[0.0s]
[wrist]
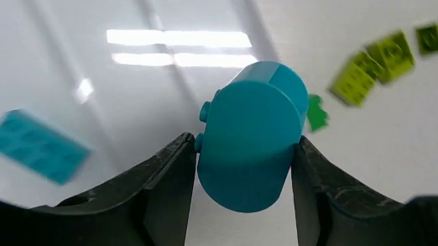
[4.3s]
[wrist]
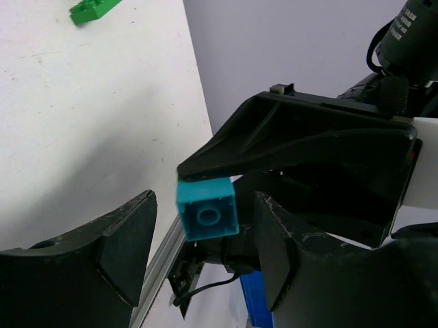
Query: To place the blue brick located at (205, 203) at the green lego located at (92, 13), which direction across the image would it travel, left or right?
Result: left
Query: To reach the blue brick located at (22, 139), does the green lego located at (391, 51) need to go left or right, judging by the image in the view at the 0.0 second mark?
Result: left
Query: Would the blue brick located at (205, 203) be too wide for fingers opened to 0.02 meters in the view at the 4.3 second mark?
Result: yes
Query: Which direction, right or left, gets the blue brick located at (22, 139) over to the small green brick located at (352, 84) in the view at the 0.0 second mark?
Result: right
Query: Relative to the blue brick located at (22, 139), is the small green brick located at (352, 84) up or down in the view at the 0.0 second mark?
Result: up
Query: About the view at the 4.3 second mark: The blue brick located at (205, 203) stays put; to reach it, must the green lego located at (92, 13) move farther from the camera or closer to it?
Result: closer
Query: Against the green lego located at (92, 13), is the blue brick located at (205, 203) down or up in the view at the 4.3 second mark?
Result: down
